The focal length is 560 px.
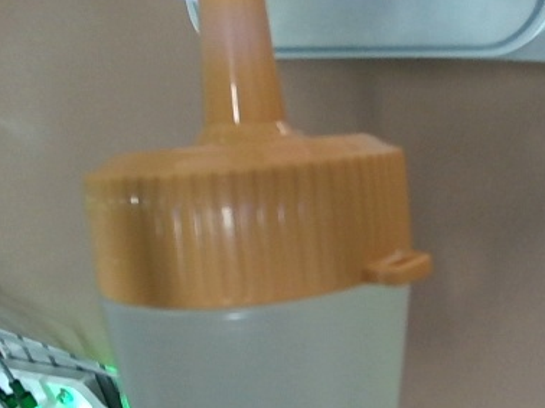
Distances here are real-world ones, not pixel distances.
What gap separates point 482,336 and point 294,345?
244 mm

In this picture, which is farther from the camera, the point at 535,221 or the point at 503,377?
the point at 503,377

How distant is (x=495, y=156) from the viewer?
23.9 cm

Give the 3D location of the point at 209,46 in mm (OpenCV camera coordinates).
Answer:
(-9, -24, 89)

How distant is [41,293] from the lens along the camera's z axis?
52.4cm

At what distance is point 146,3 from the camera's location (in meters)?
0.306

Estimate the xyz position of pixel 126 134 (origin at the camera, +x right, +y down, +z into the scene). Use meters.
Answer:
(-0.089, -0.042, 0.362)

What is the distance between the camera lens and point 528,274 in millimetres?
256

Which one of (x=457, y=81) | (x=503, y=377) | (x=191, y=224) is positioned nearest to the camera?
(x=191, y=224)

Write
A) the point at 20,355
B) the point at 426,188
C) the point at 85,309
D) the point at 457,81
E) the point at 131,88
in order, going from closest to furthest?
the point at 457,81
the point at 426,188
the point at 131,88
the point at 85,309
the point at 20,355

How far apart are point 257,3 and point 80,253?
1.315 ft

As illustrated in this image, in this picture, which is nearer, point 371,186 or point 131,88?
point 371,186

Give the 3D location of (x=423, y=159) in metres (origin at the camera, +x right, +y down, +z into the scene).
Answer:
(0.071, -0.021, 0.260)

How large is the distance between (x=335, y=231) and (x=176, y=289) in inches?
0.86

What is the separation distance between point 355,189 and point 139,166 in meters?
0.029

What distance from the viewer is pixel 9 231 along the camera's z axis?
497 millimetres

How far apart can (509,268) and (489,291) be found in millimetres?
18

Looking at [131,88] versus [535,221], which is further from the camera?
[131,88]

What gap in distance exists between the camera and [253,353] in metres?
0.074

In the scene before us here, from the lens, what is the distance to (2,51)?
1.267 feet

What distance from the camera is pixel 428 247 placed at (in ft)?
0.918

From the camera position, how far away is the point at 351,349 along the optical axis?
8.1 centimetres

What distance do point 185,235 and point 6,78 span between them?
1.224 ft
